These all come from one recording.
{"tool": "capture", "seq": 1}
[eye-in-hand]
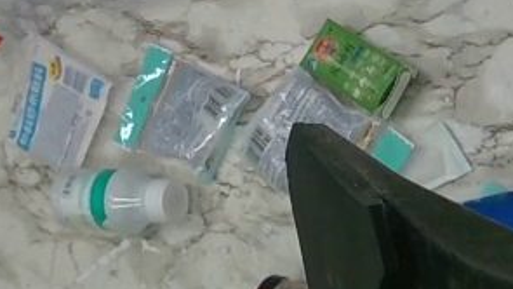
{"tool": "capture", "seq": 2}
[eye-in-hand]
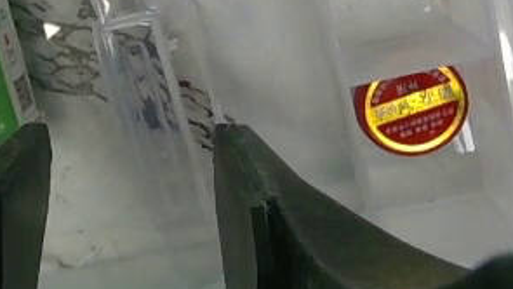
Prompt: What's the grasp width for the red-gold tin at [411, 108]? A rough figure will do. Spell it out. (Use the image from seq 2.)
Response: One inch

